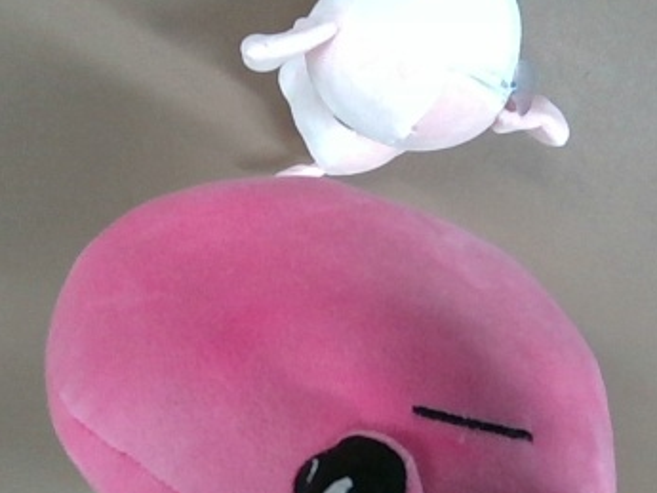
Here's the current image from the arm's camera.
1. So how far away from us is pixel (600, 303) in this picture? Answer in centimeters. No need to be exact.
57 centimeters
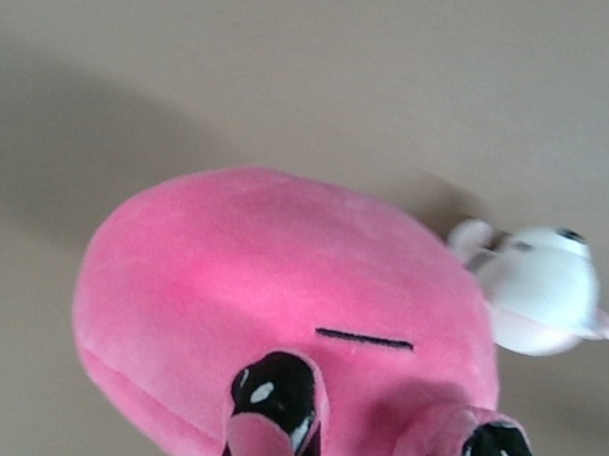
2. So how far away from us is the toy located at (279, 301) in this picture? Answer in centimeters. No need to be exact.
18 centimeters
